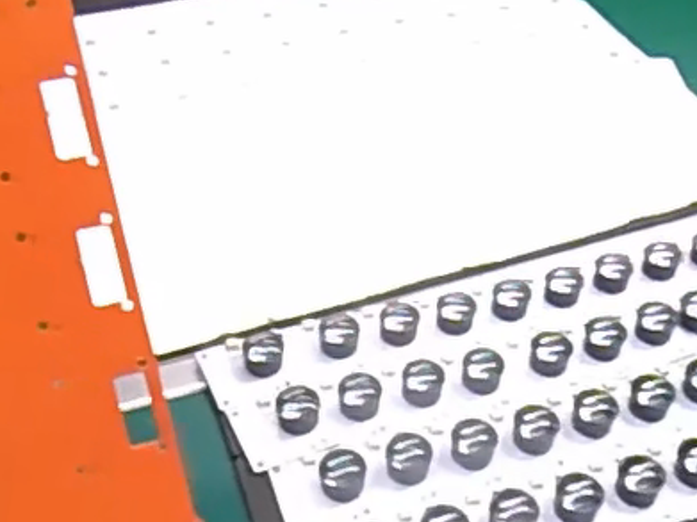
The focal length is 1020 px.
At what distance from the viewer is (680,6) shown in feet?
4.624

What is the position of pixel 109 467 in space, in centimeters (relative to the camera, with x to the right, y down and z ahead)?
(-9.7, 8.4, 41.0)

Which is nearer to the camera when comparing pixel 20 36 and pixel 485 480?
pixel 20 36

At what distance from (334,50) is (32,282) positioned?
0.440 metres

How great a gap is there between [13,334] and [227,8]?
0.488 m

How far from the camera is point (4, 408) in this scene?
1.314 feet

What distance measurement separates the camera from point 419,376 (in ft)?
1.727

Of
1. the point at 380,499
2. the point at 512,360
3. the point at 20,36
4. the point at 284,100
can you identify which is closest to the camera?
the point at 20,36

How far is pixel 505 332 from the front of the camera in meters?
0.567

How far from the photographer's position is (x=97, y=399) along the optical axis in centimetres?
41.0

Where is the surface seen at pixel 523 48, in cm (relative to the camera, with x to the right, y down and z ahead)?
(13.5, -16.4, 79.9)

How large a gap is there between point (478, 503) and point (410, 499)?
32 millimetres

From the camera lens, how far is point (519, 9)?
0.834 m

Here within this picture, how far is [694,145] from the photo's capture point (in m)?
0.714

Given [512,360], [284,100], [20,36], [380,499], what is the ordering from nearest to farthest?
[20,36]
[380,499]
[512,360]
[284,100]

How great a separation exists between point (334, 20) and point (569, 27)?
0.187m

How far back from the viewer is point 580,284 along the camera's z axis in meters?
0.593

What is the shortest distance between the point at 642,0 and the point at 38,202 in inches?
46.17

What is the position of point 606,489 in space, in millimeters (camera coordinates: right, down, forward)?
(123, 109, 486)

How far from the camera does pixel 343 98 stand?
751mm

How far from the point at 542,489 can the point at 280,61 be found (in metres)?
0.415

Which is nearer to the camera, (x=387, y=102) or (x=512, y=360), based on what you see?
(x=512, y=360)
